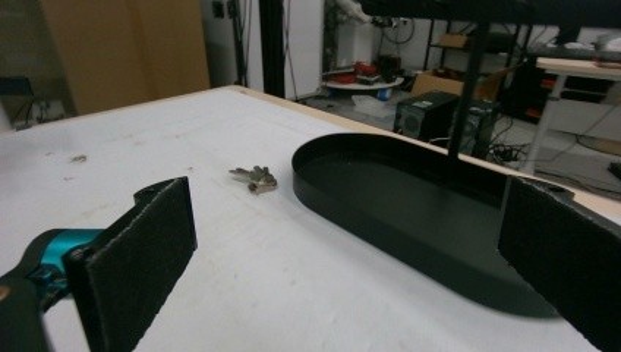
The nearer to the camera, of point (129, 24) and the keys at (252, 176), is the keys at (252, 176).
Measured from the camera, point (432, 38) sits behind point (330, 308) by 2.93 m.
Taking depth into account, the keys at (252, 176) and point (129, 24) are 1.72 m apart.
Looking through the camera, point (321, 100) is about 2.96 m away.
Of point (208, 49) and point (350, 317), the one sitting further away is point (208, 49).
